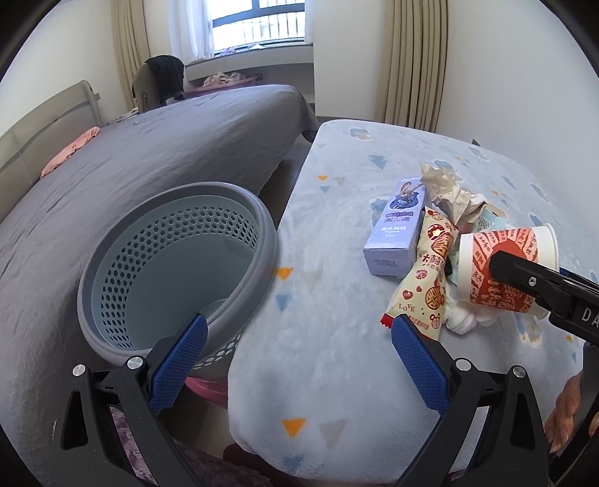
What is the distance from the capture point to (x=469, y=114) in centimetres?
95.7

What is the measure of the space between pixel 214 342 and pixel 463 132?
64.40 inches

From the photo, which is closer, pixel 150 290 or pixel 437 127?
pixel 150 290

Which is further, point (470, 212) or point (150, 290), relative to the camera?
point (150, 290)

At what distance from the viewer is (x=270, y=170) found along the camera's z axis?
789mm

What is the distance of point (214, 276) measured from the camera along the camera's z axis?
415 mm

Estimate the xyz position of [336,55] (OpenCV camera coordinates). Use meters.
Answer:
(0.293, -1.523, 1.389)

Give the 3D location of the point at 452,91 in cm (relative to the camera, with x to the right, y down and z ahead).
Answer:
(108.7, -110.5, 110.3)

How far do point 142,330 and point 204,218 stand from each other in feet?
0.679

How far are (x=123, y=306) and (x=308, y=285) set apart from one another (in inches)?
10.96

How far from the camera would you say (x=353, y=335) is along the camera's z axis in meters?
0.167

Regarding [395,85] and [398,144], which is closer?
[398,144]

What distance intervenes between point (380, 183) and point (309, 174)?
10.8cm

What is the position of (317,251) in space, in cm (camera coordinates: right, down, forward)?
(1.8, 0.8, 23.0)

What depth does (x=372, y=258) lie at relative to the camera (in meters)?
0.195

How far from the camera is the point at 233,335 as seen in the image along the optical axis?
0.549 feet

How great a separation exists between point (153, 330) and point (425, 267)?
1.314 feet

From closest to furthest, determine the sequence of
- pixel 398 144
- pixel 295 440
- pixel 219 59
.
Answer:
1. pixel 295 440
2. pixel 398 144
3. pixel 219 59

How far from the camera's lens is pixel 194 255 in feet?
1.230

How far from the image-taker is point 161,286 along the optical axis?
350mm

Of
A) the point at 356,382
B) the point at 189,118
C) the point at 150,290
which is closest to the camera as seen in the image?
the point at 356,382

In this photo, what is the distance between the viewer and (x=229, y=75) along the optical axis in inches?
72.07

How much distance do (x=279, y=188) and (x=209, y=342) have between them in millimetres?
1044
